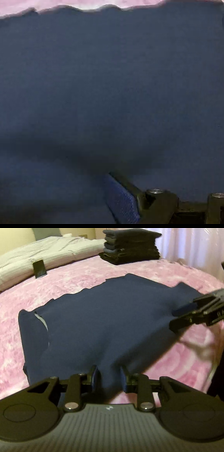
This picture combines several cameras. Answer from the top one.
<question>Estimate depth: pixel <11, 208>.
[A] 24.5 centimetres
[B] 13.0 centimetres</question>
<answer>[B]</answer>
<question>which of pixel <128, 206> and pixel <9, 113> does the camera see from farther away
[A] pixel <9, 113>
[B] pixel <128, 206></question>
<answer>[A]</answer>
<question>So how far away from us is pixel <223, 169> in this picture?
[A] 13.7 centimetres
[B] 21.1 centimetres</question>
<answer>[A]</answer>
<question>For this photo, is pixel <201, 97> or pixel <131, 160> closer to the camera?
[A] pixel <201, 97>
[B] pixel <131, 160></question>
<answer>[B]</answer>
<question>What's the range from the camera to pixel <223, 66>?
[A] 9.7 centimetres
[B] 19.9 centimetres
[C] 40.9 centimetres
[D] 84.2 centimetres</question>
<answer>[B]</answer>
